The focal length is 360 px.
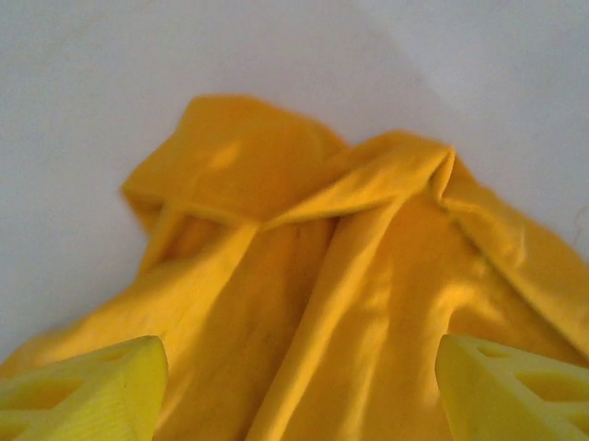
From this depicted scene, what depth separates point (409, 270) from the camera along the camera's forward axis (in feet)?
0.61

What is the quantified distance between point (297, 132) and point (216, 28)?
3.06 inches

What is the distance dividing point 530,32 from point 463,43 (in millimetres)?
42

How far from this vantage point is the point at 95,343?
0.16 metres

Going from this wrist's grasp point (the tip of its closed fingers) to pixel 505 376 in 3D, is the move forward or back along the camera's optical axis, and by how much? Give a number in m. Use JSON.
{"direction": "back", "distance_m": 0.026}

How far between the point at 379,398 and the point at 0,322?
193 millimetres

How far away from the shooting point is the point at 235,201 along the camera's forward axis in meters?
0.17

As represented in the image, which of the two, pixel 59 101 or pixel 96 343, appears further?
pixel 59 101

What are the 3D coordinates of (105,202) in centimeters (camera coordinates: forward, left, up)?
(18.4, 9.7, 0.9)

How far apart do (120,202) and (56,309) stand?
0.202 ft

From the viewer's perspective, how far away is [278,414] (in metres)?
0.17

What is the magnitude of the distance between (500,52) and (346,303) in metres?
0.17

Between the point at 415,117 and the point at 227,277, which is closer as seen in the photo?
the point at 227,277

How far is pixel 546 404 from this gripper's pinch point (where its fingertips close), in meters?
0.05

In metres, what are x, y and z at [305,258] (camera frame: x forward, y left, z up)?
(0.182, -0.005, -0.019)

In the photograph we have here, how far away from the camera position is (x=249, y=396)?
0.18 m

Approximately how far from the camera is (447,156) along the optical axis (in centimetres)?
17.4

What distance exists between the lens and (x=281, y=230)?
0.18 m

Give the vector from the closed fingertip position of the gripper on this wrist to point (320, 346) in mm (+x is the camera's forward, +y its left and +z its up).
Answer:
(86, -11, -28)

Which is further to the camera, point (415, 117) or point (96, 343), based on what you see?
point (415, 117)

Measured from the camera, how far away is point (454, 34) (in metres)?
0.20

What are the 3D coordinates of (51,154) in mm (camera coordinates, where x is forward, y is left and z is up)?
(183, 125, 33)

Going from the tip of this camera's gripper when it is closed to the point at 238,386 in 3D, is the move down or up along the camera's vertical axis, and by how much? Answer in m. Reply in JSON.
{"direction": "down", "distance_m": 0.048}

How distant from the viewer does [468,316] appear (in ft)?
0.62
